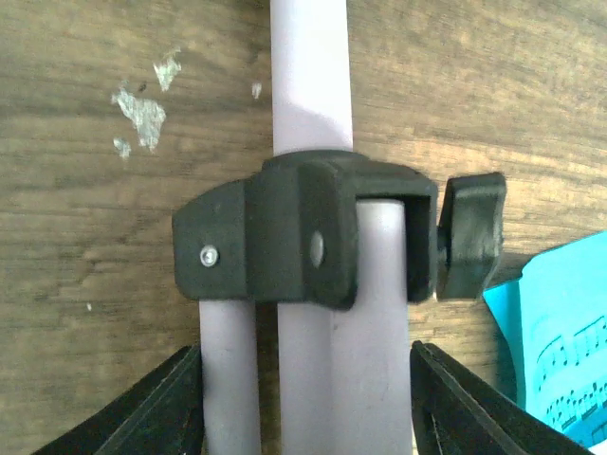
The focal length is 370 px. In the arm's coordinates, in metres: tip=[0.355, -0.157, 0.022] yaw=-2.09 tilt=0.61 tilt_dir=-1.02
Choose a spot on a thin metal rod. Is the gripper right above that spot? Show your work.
Thin metal rod: pixel (229, 343)
Where the gripper would land: (309, 366)
Gap right in the image ≈ -0.021 m
Gap up in the image ≈ 0.009 m
Image right, in the arm's axes = (cos(yaw), sin(yaw)) = (cos(-2.09), sin(-2.09)) = (-0.496, -0.868)
Image up, in the arm's axes = (-sin(yaw), cos(yaw)) = (0.868, -0.496)
Move = gap right × image right + gap up × image up = -0.021 × (-0.496, -0.868) + 0.009 × (0.868, -0.496) = (0.018, 0.014) m
Target = tip + move = (0.355, -0.157) + (0.018, 0.014) = (0.373, -0.143) m
Distance to move = √(0.018² + 0.014²) = 0.023 m
Lined up (within 0.02 m)? 0.023 ≥ 0.02, so no
